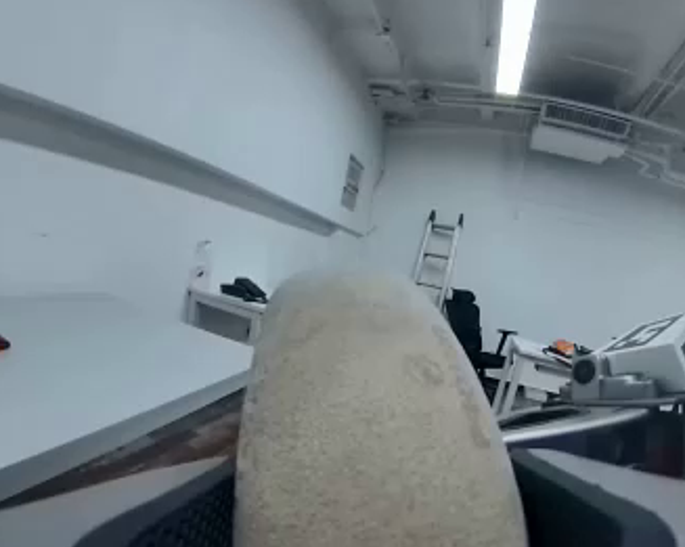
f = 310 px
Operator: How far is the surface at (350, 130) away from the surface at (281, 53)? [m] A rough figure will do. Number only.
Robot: 1.1
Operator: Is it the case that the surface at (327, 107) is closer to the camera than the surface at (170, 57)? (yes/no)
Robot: no
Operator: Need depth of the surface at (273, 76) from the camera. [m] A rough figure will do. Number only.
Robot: 1.9
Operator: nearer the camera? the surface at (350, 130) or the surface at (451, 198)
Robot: surface at (350, 130)
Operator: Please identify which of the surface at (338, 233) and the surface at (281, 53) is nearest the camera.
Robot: surface at (281, 53)
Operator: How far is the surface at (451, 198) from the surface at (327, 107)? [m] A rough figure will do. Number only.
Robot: 1.7
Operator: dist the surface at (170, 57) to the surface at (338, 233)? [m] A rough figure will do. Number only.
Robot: 2.2
